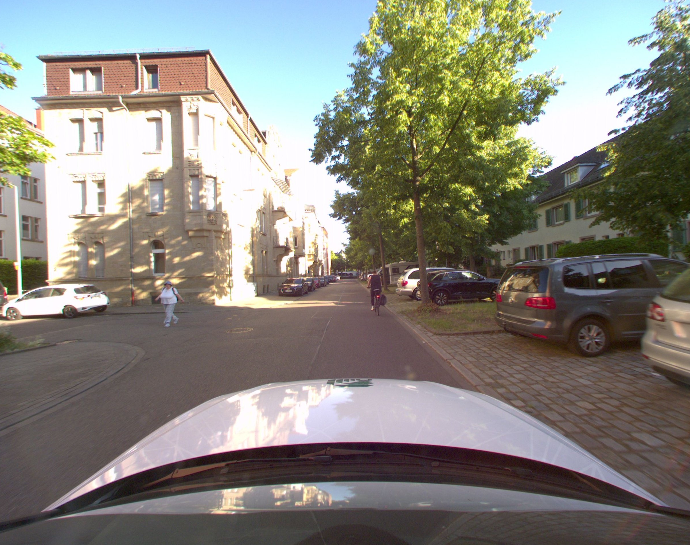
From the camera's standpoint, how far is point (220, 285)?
55.3ft

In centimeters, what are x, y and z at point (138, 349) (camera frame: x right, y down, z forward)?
(-493, 181, 664)

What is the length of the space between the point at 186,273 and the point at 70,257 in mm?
6685

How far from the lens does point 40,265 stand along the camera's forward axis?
22.4m

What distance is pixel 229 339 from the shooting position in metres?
6.94

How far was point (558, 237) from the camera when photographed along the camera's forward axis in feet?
70.5

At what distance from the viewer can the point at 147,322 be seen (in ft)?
35.6

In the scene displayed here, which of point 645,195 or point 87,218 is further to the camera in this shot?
point 87,218

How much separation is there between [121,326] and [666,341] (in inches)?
543

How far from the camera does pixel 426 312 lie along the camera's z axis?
9.23 meters

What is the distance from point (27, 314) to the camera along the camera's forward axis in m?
12.7

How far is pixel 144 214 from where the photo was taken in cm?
1616

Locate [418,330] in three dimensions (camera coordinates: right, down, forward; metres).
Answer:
(1.90, 1.49, 7.18)

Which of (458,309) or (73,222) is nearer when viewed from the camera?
(458,309)

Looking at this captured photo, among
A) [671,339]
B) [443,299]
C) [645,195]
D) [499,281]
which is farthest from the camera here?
[443,299]

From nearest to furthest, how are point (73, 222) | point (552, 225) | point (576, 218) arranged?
point (73, 222)
point (576, 218)
point (552, 225)

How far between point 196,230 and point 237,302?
4696mm

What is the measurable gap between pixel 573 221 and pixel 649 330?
71.1 feet

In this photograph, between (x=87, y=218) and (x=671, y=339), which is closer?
(x=671, y=339)

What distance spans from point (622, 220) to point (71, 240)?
966 inches

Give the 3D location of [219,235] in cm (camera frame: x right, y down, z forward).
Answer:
(-740, -215, 1643)

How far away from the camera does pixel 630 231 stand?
26.4 ft

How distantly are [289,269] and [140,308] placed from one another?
21.5m
